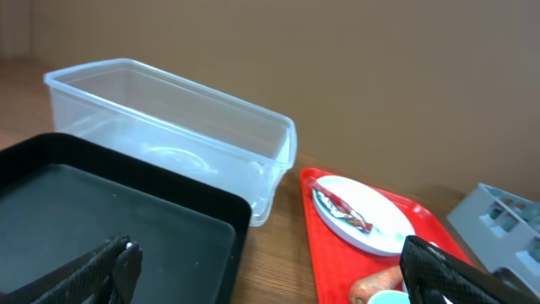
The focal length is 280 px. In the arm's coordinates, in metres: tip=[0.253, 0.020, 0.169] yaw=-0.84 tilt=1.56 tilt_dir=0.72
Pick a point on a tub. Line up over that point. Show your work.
Tub: pixel (169, 127)
Going straight down, the gripper lands: below the image
Gap right in the image ≈ -0.093 m
Gap up in the image ≈ 0.222 m
Image right, in the arm's axes = (cos(yaw), sin(yaw)) = (cos(-0.84), sin(-0.84)) = (0.667, -0.745)
Image up, in the arm's axes = (-sin(yaw), cos(yaw)) = (0.745, 0.667)
Move = gap right × image right + gap up × image up = -0.093 × (0.667, -0.745) + 0.222 × (0.745, 0.667) = (0.103, 0.217) m
Target = tip + move = (0.253, 0.020) + (0.103, 0.217) = (0.356, 0.237) m
Distance to move = √(0.103² + 0.217²) = 0.240 m
Lined up before moving (within 0.02 m)? 0.240 ≥ 0.02, so no
